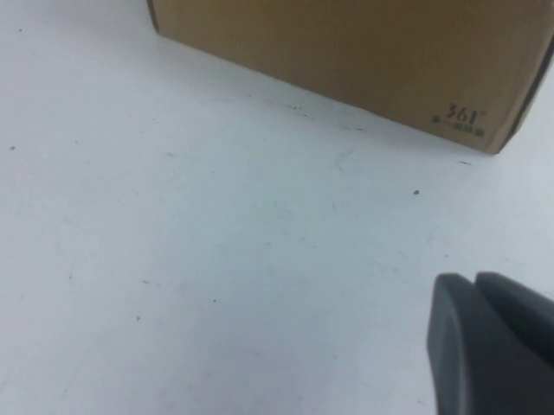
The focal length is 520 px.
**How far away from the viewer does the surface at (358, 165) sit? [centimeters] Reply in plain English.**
From the viewpoint of this photo, the surface at (358, 165) is 38.2 centimeters away.

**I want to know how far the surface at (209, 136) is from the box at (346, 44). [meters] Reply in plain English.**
The straight-line distance between the surface at (209, 136) and the box at (346, 44) is 0.123 meters.

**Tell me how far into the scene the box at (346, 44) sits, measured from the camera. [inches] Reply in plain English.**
Seen from the camera, the box at (346, 44) lies at a depth of 14.9 inches.

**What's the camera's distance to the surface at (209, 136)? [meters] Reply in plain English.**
The surface at (209, 136) appears at a camera distance of 0.406 meters.

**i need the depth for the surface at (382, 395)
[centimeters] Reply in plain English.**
The distance from the camera to the surface at (382, 395) is 27.9 centimeters.

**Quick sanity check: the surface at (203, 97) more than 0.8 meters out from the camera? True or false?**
False

